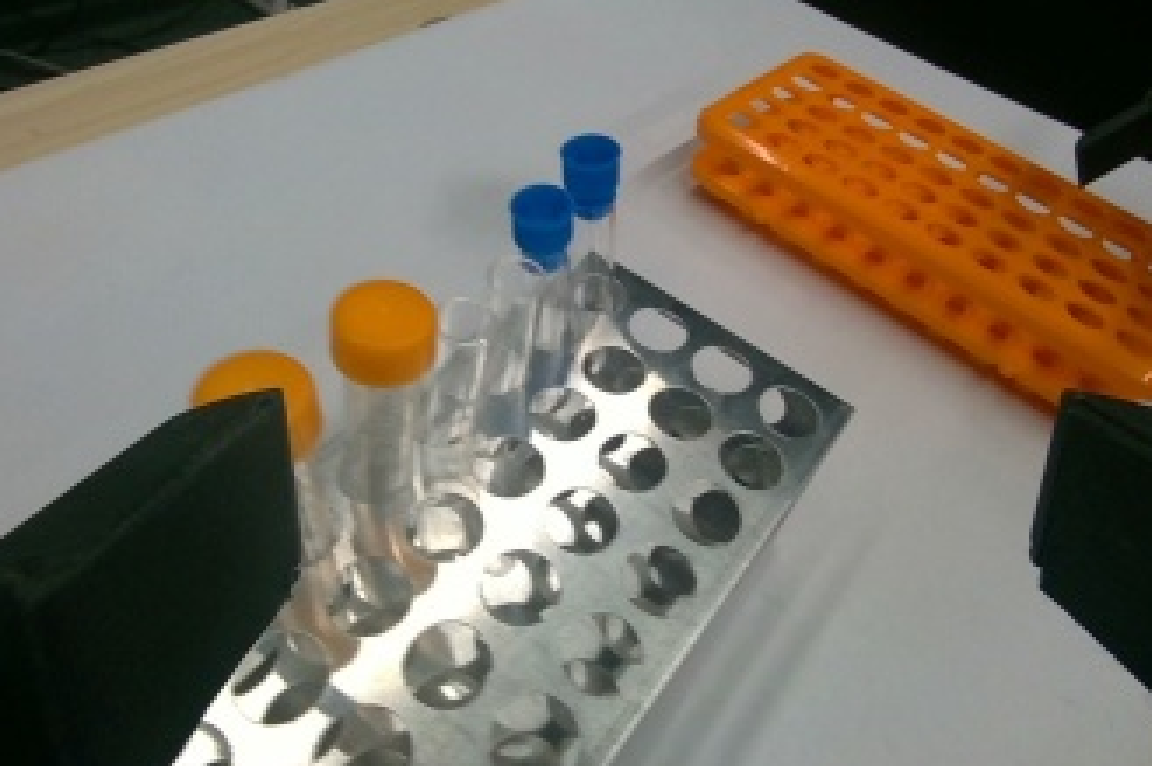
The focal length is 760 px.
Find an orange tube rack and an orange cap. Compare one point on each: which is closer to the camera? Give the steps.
Orange tube rack: pixel (1052, 285), depth ≈ 33.4 cm
Orange cap: pixel (379, 309), depth ≈ 15.0 cm
Compare the depths: 15.0 < 33.4
Answer: orange cap
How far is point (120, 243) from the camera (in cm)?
32.3
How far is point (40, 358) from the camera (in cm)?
28.0
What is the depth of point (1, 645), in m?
0.05
